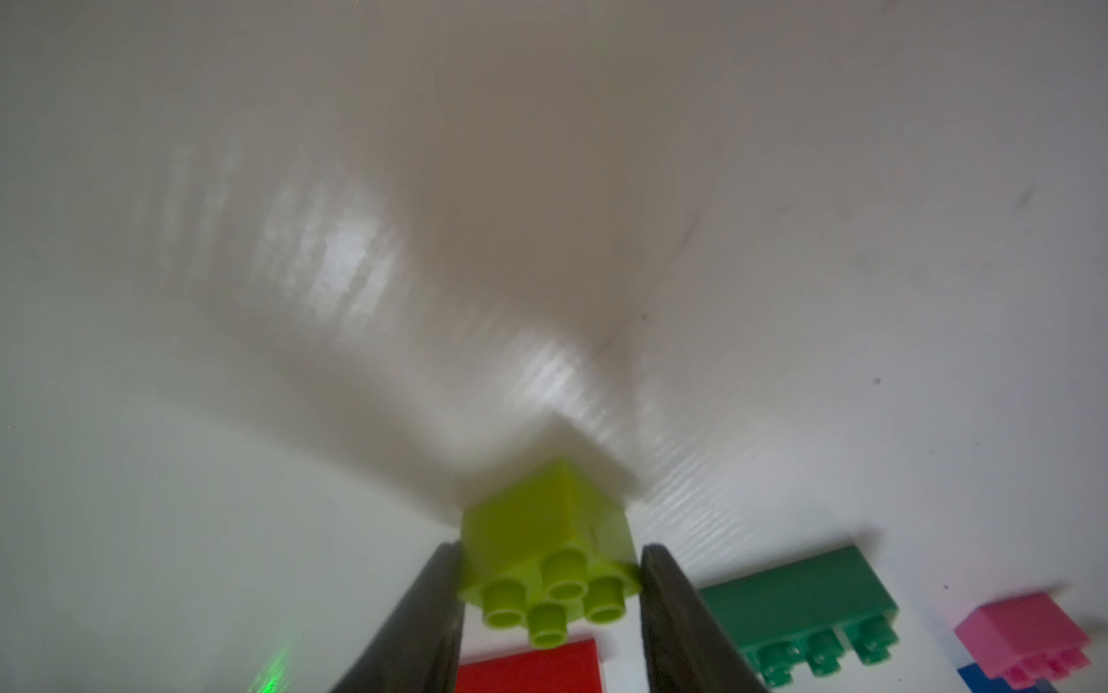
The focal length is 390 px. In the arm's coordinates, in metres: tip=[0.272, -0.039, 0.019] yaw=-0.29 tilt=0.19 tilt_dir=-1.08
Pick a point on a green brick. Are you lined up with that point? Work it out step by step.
Green brick: at (548, 547)
Where the gripper would land: (552, 563)
Error right in the image: about -0.002 m
Error up in the image: about 0.019 m
Image right, in the arm's axes = (cos(yaw), sin(yaw)) = (cos(-0.29), sin(-0.29)) = (0.958, -0.286)
Image up, in the arm's axes = (-sin(yaw), cos(yaw)) = (0.286, 0.958)
Move = error right * image right + error up * image up = -0.002 * (0.958, -0.286) + 0.019 * (0.286, 0.958) = (0.004, 0.019) m
Goal = tip + move = (0.272, -0.039) + (0.004, 0.019) = (0.276, -0.020) m
Distance to move = sqrt(0.004^2 + 0.019^2) = 0.019 m
Lined up (within 0.02 m)? 0.019 < 0.02, so yes
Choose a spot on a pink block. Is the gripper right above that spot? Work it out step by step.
Pink block: at (1002, 631)
Where the gripper would land: (552, 563)
Error right in the image: about 0.204 m
Error up in the image: about -0.104 m
Image right, in the arm's axes = (cos(yaw), sin(yaw)) = (cos(-0.29), sin(-0.29)) = (0.958, -0.286)
Image up, in the arm's axes = (-sin(yaw), cos(yaw)) = (0.286, 0.958)
Move = error right * image right + error up * image up = 0.204 * (0.958, -0.286) + (-0.104) * (0.286, 0.958) = (0.166, -0.158) m
Goal = tip + move = (0.272, -0.039) + (0.166, -0.158) = (0.438, -0.197) m
Distance to move = sqrt(0.166^2 + (-0.158)^2) = 0.229 m
Lined up (within 0.02 m)? 0.229 >= 0.02, so no
